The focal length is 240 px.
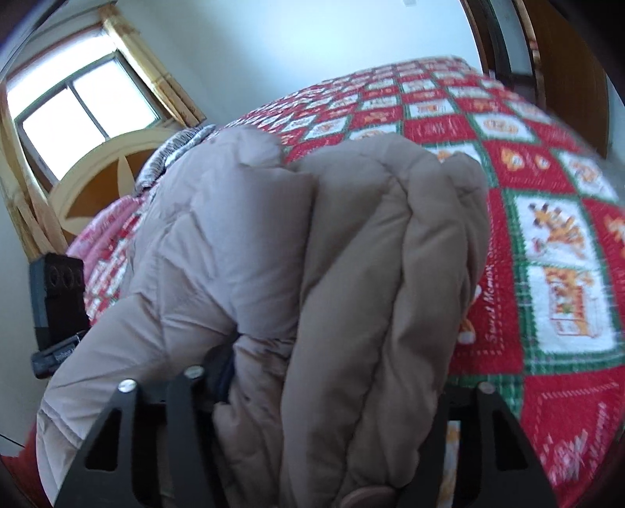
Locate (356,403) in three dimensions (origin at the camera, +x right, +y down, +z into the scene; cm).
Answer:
(1.5, 4.1, 6.2)

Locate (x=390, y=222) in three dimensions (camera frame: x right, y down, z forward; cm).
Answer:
(2.8, -1.5, 7.5)

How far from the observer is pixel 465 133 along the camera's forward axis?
0.672 ft

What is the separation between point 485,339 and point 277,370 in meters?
0.110

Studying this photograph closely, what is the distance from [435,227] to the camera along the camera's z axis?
67 millimetres

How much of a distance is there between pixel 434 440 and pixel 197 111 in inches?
87.64

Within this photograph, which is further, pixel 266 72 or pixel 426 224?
pixel 266 72

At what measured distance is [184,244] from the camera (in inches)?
4.05

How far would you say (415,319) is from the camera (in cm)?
6.2

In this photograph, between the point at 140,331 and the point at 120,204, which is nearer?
the point at 140,331

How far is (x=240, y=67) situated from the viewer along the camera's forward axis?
1.513 meters

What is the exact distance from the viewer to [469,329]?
0.108m

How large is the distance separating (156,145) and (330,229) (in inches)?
75.49

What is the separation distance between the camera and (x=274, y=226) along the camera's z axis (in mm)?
82

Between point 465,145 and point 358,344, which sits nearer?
point 358,344

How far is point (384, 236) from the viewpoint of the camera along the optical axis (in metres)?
0.074

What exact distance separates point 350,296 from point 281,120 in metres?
0.683

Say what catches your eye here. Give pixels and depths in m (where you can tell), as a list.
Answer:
- rounded headboard (113, 172): 1.115 m
- window (78, 106)
